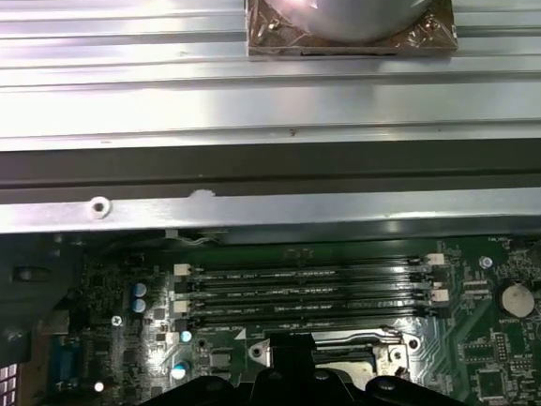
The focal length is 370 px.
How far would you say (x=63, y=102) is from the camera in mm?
259

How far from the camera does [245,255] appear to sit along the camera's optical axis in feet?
0.759

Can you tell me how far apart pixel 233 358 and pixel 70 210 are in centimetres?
16.7

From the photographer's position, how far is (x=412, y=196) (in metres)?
0.086

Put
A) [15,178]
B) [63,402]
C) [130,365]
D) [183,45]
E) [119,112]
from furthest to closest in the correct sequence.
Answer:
[183,45]
[119,112]
[130,365]
[63,402]
[15,178]

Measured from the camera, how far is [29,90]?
0.260 metres

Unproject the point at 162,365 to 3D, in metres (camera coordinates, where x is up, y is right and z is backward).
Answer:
(-0.096, -0.064, -0.218)

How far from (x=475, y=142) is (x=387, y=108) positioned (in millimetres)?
207

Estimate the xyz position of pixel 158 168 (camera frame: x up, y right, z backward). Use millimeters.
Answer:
(8, -25, -84)

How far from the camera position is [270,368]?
0.118 metres

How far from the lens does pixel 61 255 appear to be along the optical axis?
6.76 inches

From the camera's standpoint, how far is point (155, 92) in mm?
271

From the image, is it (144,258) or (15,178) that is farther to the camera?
(144,258)

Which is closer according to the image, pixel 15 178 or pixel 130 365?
pixel 15 178

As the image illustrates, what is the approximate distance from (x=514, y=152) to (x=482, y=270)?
17.5cm

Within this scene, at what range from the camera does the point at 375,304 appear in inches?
8.93

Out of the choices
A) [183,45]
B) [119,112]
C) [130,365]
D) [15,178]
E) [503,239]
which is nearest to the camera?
[15,178]

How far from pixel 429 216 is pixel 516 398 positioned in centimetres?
20.9

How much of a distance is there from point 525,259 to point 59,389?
0.966 feet

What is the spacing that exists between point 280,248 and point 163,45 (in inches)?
7.11

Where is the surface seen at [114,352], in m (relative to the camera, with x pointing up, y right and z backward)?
(-0.089, -0.093, -0.218)

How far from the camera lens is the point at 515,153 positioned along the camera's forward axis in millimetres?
88
